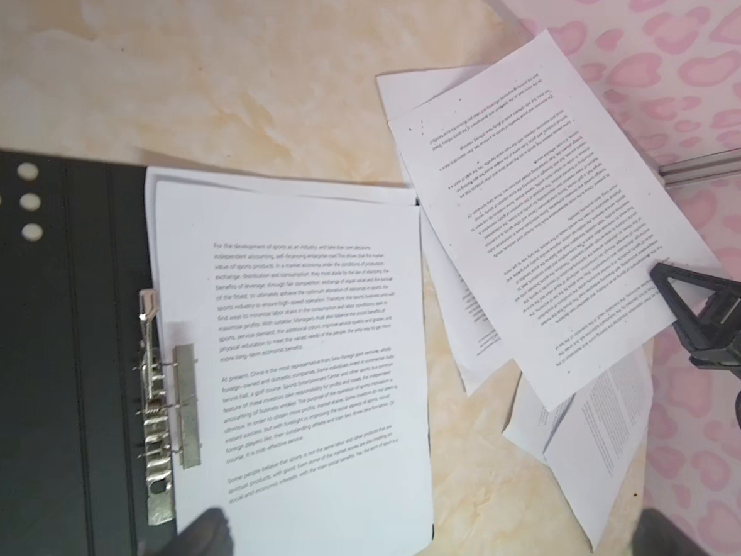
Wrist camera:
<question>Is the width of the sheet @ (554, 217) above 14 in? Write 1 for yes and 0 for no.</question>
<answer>0</answer>
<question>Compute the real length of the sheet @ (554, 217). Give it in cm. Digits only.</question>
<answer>30.0</answer>
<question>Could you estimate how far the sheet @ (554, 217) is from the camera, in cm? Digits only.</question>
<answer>41.7</answer>
